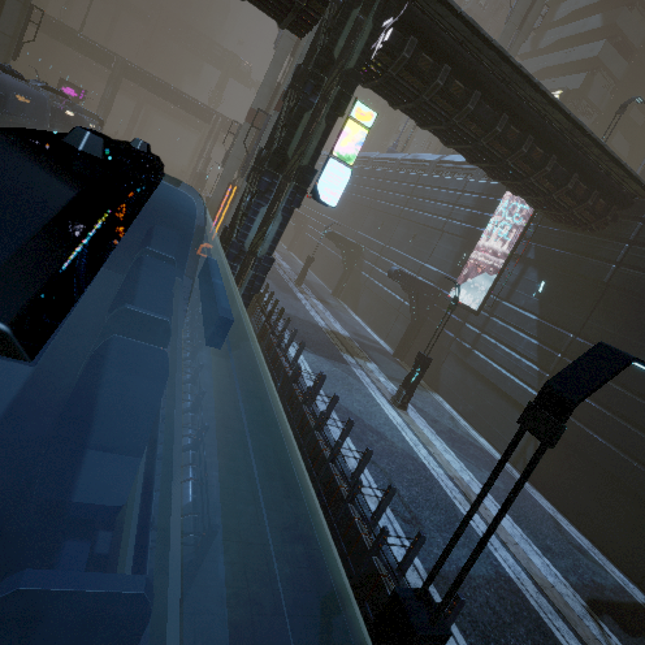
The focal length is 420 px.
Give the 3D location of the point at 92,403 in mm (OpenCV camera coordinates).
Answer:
(-1337, 467, 2548)

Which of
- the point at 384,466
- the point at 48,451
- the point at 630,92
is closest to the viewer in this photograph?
the point at 48,451

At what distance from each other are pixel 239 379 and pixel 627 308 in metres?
14.4

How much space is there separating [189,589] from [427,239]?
83.1ft

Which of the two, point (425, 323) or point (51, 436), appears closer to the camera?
point (51, 436)

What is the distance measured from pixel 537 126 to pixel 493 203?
9939 millimetres

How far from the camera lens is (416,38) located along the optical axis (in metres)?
11.5

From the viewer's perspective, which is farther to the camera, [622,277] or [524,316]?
[524,316]

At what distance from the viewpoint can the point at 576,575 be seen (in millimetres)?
11519

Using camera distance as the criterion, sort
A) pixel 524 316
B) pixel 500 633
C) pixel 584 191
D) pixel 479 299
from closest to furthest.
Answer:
pixel 500 633
pixel 584 191
pixel 524 316
pixel 479 299

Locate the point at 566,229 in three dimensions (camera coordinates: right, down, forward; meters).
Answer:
(11.33, -4.34, 18.48)

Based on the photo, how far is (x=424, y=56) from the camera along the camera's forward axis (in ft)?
38.3

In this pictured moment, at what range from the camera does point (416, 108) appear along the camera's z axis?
13.3m

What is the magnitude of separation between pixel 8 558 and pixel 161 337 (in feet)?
4.87

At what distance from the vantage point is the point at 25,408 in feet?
11.0

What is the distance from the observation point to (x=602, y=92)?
118 ft

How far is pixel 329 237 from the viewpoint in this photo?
3382 centimetres

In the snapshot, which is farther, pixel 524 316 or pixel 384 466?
pixel 524 316

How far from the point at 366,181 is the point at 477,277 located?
2089cm

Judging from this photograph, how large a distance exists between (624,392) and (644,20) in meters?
41.0

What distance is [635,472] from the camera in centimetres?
1323

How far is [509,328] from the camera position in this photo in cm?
1933

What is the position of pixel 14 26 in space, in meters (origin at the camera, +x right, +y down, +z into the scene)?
(-17.79, -17.26, 24.22)
